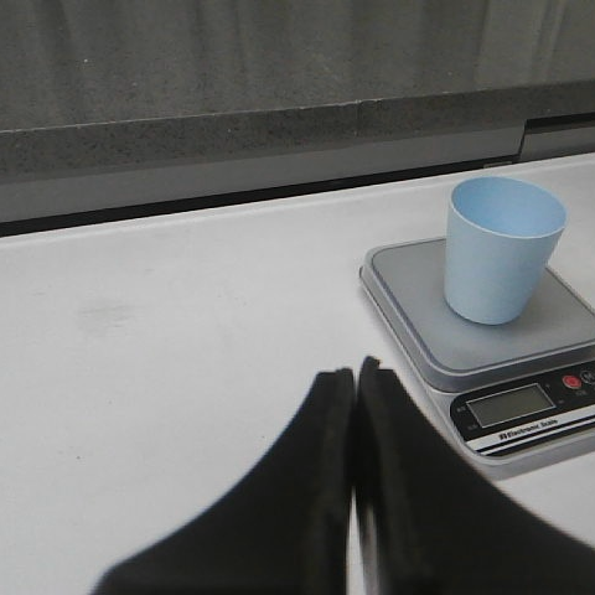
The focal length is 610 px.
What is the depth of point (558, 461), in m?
0.378
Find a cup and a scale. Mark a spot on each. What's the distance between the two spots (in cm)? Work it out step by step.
Cup: pixel (497, 288), depth ≈ 39.4 cm
Scale: pixel (531, 391), depth ≈ 39.7 cm
Gap in the image plane ≈ 7.1 cm
Depth gap = 39.7 − 39.4 = 0.3 cm
Distance = √(gap in the image plane² + depth gap²) = √(7.1² + 0.3²) = 7.1 cm
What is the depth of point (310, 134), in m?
0.573
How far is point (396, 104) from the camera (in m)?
0.592
